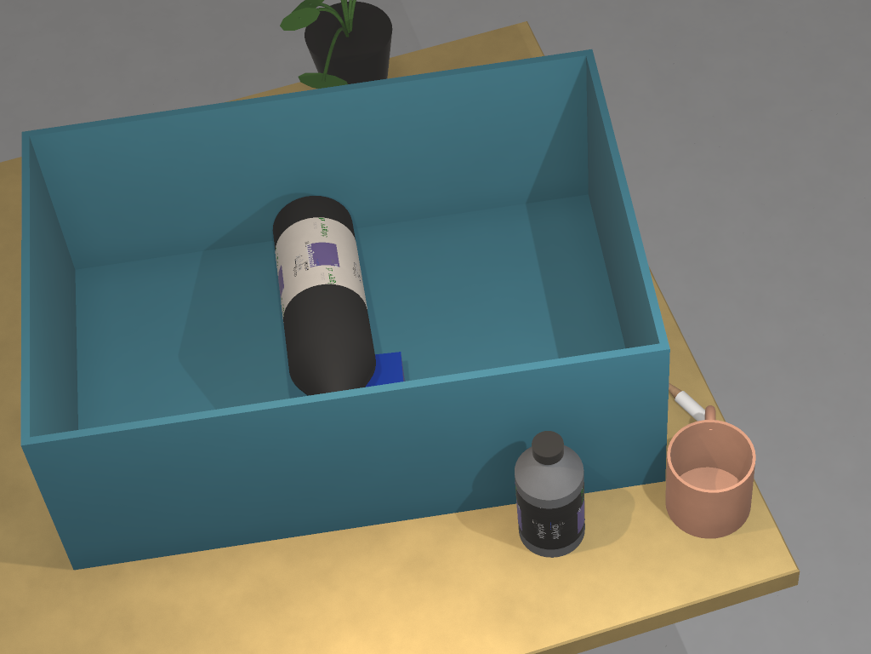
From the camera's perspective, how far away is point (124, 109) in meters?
3.44

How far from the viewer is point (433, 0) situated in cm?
355.1

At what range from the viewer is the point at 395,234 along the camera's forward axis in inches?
86.07

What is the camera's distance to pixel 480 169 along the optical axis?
2147mm

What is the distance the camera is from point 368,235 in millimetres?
2188

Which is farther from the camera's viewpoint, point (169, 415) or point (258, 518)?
point (169, 415)

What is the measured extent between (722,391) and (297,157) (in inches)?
42.94

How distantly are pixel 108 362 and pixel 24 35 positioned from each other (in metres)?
1.63

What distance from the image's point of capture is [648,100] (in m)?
3.36

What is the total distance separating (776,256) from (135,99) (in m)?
1.16

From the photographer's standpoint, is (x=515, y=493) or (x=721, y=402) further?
(x=721, y=402)

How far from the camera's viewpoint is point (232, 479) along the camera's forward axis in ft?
6.11

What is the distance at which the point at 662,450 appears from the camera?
6.292 feet

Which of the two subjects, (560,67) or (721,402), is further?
(721,402)

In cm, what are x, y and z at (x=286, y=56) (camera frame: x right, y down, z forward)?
(-26.7, -48.3, 348.8)

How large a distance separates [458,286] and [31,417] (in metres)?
0.53

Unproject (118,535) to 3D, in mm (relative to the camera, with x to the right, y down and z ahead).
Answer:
(-311, 204, 1911)
